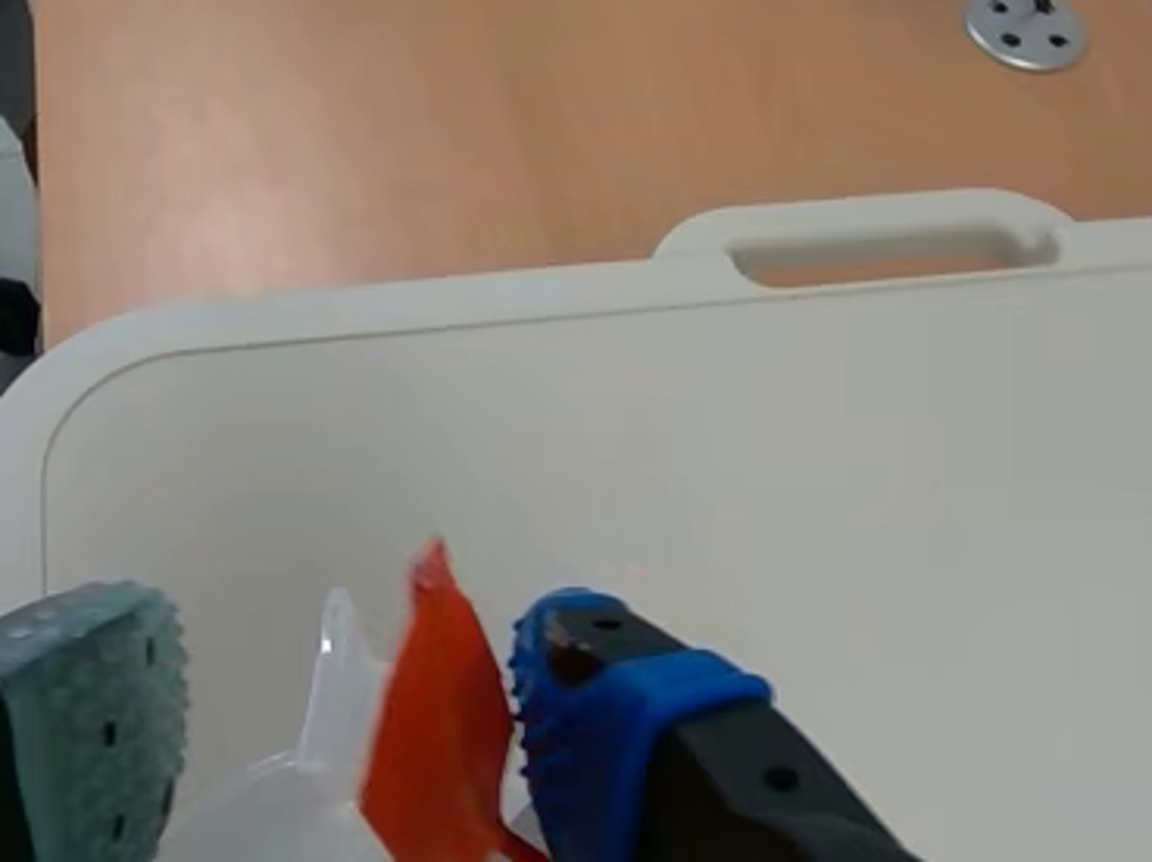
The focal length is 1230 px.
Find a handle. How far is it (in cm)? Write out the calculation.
Pixel: (1013, 229)
Edges: (666, 240), (1071, 226)
Apparent size = sqrt((1071 - 666)^2 + (240 - 226)^2) = 405 px
Physical size: about 12.4 cm
Depth = focal length * physical size / apparent size = 1230 * 12.4 / 405 = 37.7 cm
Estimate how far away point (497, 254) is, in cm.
63.9
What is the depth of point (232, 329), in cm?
33.1
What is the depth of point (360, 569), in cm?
30.5
